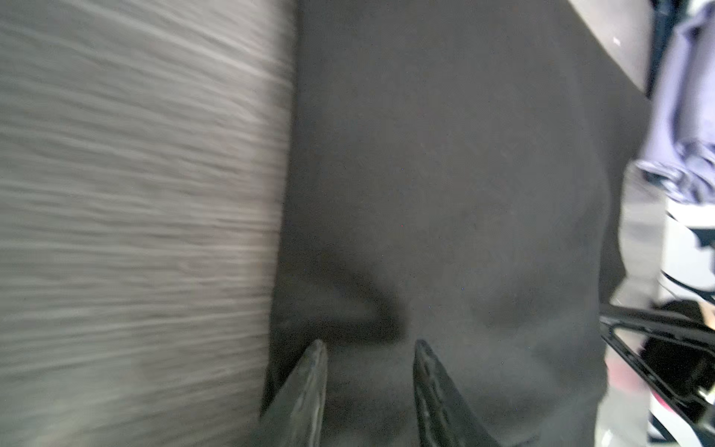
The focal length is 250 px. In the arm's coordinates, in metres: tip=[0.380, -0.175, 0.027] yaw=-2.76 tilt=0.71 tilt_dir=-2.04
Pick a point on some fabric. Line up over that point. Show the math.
Fabric: at (470, 123)
Spot straight below the gripper: (347, 344)
Gap right in the image ≈ 0.055 m
Gap up in the image ≈ 0.090 m
Image right, in the arm's axes = (cos(yaw), sin(yaw)) = (cos(-2.76), sin(-2.76)) = (-0.928, -0.372)
Image up, in the arm's axes = (-sin(yaw), cos(yaw)) = (0.372, -0.928)
Move = gap right * image right + gap up * image up = 0.055 * (-0.928, -0.372) + 0.090 * (0.372, -0.928) = (-0.018, -0.104) m
Target = tip + move = (0.380, -0.175) + (-0.018, -0.104) = (0.362, -0.279) m
Length of the move = sqrt((-0.018)^2 + (-0.104)^2) = 0.106 m
Lined up already (within 0.02 m)? 0.106 >= 0.02, so no
